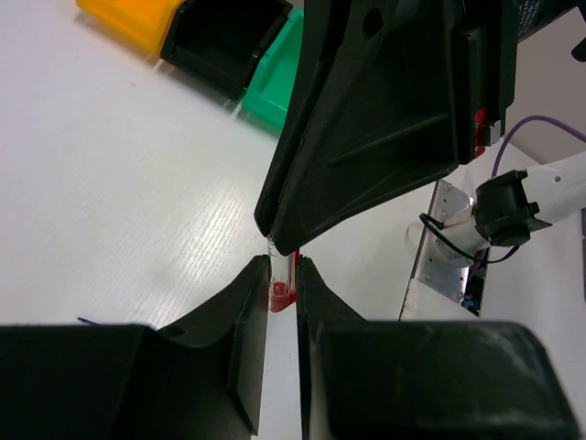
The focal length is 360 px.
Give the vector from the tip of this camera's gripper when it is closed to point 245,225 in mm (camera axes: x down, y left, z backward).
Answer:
(-12, 60, -323)

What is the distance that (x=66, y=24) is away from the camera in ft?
1.595

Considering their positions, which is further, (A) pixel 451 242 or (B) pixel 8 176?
(A) pixel 451 242

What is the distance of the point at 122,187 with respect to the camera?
0.432m

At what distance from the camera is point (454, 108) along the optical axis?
13.3 centimetres

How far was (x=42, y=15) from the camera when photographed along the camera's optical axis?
47.8cm

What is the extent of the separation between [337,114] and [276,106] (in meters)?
0.408

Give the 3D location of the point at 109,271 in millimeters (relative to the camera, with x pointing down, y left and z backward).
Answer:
(57, 206, -393)

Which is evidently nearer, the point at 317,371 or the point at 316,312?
the point at 317,371

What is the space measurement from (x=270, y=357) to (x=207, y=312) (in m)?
0.361

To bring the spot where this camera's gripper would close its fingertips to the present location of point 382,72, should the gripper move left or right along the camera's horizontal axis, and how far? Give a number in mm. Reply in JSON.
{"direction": "right", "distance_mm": 37}

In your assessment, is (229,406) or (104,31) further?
(104,31)

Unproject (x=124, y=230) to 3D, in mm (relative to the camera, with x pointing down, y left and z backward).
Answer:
(12, 200, -415)

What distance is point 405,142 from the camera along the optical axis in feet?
0.468

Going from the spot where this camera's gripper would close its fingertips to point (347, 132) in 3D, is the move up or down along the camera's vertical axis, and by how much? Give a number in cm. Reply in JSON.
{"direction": "up", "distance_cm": 5.0}

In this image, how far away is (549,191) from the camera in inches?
16.27

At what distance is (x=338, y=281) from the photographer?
49.0 centimetres

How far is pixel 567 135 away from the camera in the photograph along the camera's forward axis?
69.8 centimetres

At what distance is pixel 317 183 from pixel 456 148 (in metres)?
0.059

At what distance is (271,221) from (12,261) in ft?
1.187

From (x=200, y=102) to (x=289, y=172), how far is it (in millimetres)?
432

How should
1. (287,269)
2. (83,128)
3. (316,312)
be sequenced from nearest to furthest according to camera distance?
(316,312)
(287,269)
(83,128)

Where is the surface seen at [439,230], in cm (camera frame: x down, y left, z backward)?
(1.6, -22.5, -56.4)

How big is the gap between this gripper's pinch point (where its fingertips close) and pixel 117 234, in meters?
0.329

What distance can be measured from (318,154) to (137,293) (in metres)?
0.344

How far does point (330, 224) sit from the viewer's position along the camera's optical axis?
0.138 metres

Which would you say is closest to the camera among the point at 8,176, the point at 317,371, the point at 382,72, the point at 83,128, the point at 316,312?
the point at 317,371
